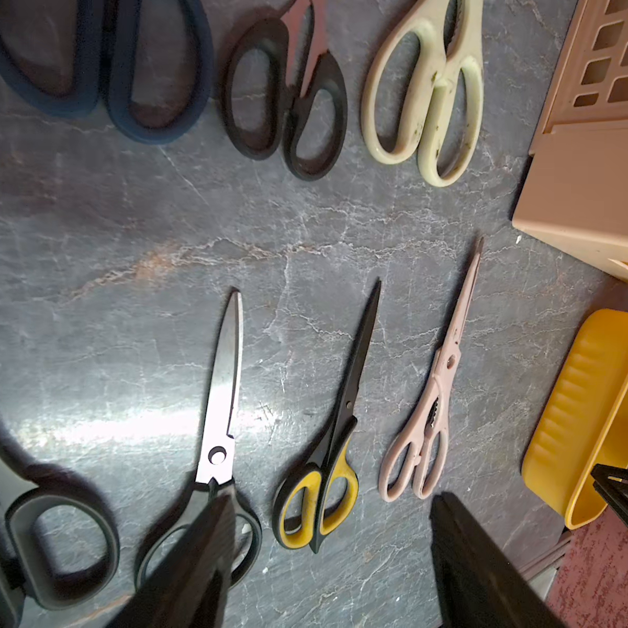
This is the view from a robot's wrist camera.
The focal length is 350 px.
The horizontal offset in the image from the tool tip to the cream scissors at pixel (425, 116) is 5.2 cm to the right.
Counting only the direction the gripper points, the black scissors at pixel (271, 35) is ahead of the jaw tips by 11.2 cm.
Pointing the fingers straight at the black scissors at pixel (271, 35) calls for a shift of 2.4 cm to the left and 11.7 cm up.
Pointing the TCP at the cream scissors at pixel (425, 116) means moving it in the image up.
